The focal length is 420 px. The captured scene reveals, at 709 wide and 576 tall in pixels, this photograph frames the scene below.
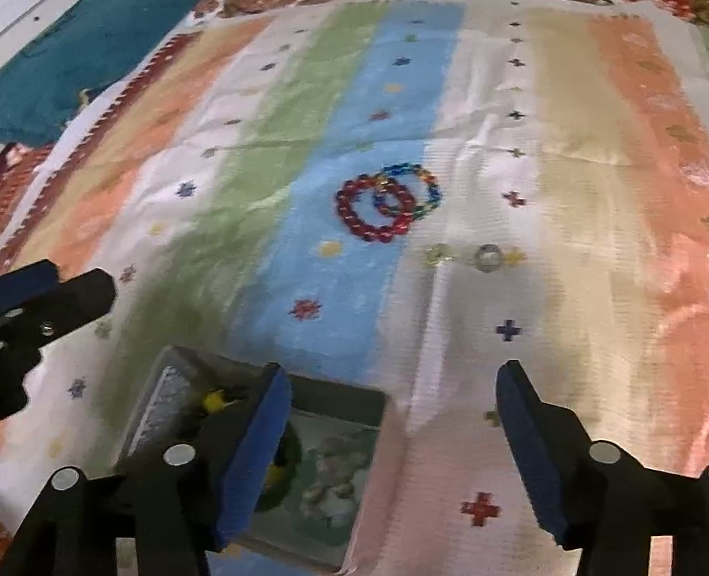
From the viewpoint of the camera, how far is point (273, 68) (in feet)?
1.73

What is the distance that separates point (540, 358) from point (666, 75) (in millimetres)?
445

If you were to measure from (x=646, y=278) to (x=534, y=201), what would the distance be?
0.11 meters

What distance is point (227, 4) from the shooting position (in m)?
0.75

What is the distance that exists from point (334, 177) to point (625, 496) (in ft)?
1.17

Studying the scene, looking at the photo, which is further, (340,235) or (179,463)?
(340,235)

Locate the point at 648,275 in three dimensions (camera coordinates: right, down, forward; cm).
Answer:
(21.6, -0.8, 25.7)

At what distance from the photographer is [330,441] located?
0.25 m

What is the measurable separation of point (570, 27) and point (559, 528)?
641 mm

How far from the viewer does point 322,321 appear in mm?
301

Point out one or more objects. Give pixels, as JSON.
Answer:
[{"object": "box", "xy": [370, 413]}, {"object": "bracelets", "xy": [384, 207]}, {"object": "rings", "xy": [487, 256]}]

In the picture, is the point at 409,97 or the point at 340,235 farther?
the point at 409,97

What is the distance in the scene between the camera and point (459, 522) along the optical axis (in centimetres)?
20.0

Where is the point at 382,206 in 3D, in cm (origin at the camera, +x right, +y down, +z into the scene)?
(2.3, -6.8, 34.5)

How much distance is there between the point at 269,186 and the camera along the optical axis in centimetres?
39.5

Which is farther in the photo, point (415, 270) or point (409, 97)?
point (409, 97)

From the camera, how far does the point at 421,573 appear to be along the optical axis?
18.7 cm

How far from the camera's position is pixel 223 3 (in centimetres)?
75.9
